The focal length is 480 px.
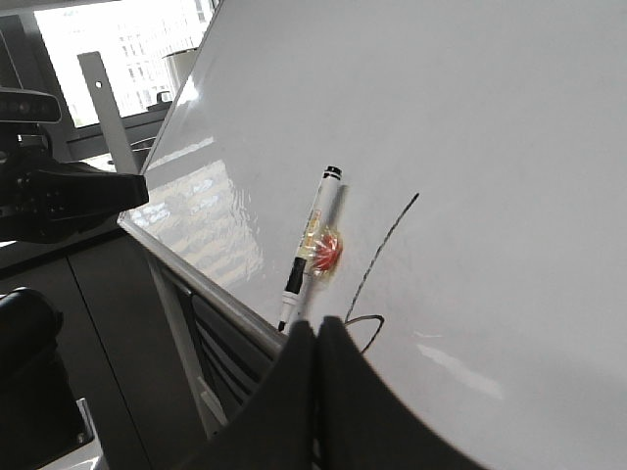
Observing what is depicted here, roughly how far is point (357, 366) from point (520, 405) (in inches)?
7.75

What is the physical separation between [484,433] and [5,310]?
0.414m

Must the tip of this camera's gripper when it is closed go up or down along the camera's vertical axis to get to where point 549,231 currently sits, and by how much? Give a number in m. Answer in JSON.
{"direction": "up", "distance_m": 0.028}

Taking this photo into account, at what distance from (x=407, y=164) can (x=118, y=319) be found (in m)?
0.917

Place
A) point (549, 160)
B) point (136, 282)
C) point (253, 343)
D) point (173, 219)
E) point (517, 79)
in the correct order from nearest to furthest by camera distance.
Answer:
1. point (549, 160)
2. point (517, 79)
3. point (253, 343)
4. point (173, 219)
5. point (136, 282)

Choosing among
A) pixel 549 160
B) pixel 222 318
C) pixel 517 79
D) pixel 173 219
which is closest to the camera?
pixel 549 160

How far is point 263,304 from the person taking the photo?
1.450 feet

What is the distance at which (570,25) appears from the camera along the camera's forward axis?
12.01 inches

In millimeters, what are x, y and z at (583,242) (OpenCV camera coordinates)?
(138, 9, 250)

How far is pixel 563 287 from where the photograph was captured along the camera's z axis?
0.819 feet

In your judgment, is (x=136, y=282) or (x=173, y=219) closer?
(x=173, y=219)

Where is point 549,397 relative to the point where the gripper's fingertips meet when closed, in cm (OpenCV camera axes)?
(11.3, 5.3, 12.1)

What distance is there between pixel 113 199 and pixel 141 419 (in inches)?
38.65

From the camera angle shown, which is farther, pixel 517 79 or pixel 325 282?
pixel 325 282

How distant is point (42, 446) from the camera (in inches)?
18.03

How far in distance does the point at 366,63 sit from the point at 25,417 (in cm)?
45.9

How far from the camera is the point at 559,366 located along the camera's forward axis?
0.238m

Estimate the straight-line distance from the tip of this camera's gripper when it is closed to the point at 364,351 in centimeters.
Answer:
21.8

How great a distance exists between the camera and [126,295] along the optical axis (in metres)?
1.080

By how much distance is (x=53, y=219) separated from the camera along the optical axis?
0.343 meters

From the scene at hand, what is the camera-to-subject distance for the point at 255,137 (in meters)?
0.594

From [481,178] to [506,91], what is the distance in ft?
0.209

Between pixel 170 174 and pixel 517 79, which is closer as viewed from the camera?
pixel 517 79

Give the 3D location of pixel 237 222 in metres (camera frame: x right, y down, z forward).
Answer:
(-0.091, -0.002, 0.548)

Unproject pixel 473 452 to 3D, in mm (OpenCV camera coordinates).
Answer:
(81, 118, 250)

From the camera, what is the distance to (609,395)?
0.715 feet

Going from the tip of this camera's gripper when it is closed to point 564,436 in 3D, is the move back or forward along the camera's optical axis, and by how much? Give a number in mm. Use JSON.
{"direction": "forward", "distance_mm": 109}
